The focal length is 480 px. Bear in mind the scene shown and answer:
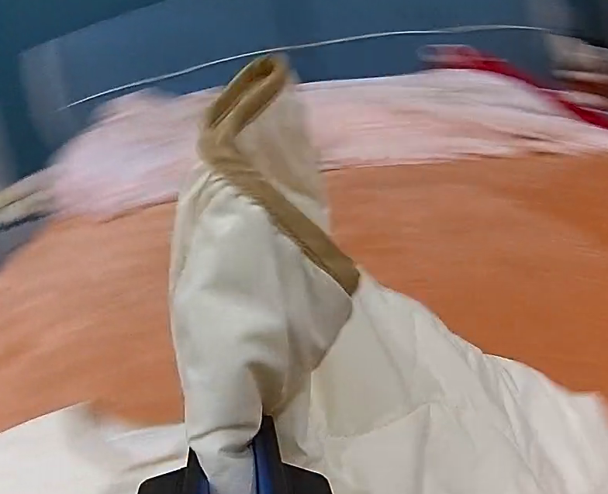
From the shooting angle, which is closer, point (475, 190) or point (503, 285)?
point (503, 285)

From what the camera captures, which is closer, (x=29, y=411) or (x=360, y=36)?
(x=29, y=411)

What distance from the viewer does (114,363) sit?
58.9 cm

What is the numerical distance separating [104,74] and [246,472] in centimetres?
189.3

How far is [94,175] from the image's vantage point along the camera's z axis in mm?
1420

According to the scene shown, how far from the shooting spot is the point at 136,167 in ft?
4.50

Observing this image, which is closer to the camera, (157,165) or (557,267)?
(557,267)

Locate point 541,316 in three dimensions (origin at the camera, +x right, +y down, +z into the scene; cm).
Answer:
(29.7, 7.4, 53.6)

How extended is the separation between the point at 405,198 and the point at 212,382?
3.028 ft

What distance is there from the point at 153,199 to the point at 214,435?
1273 mm

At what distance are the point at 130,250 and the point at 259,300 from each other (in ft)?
3.15

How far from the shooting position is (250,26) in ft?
5.30

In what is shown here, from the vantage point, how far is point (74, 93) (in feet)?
5.56

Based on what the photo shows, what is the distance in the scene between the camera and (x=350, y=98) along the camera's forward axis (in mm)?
1361

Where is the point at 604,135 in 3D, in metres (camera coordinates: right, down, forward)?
(0.917, -0.364, 1.213)

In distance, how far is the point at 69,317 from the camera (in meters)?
0.74

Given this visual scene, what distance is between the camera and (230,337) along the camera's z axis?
0.10 m

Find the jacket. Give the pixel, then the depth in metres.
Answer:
[252,294], 0.104 metres
